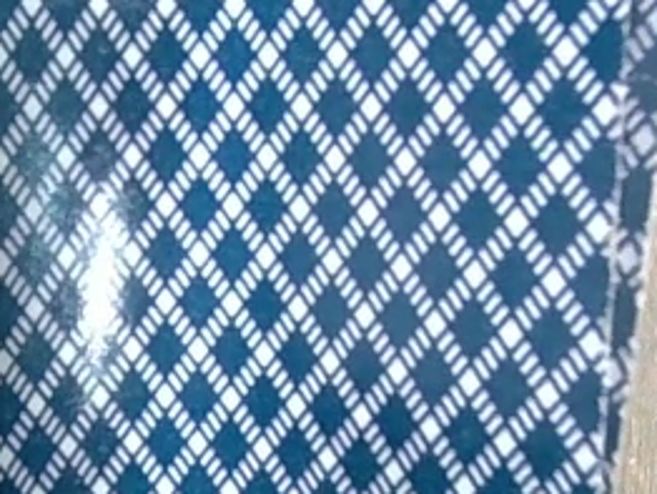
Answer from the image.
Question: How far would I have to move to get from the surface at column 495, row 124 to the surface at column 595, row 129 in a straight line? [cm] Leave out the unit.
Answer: 0.6

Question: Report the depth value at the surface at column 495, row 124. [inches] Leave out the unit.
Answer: 2.3

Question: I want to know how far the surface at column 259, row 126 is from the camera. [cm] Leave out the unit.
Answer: 5.7

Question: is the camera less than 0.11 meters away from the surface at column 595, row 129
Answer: yes

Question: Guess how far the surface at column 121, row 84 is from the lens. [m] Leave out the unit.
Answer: 0.054

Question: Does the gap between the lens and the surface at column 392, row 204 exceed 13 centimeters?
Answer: no

